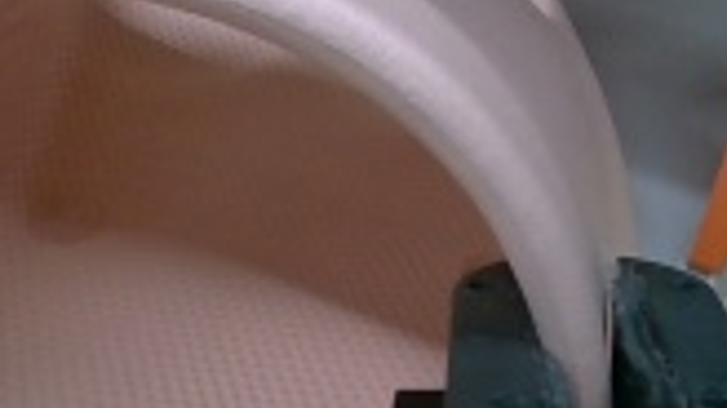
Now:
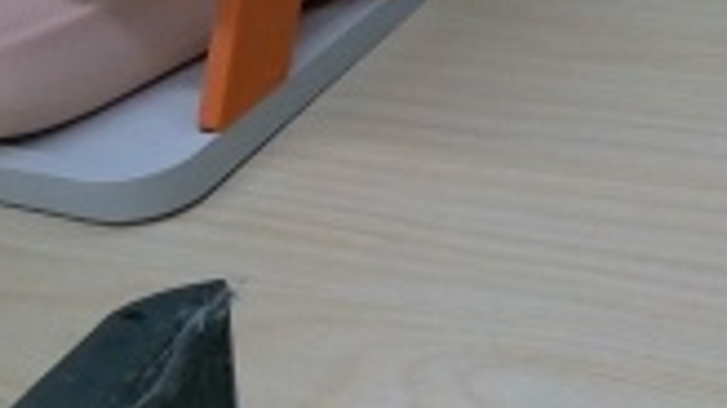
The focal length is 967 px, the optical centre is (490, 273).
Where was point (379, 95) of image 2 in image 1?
out of view
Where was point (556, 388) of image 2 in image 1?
out of view
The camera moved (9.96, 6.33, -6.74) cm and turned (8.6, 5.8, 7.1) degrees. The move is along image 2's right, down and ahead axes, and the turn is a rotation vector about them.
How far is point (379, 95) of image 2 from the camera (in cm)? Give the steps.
Same point in image 1: out of view, so can't triangulate
Estimated depth ≈ 30.3 cm
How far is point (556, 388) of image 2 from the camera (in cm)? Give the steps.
Same point in image 1: out of view, so can't triangulate
Estimated depth ≈ 19.6 cm
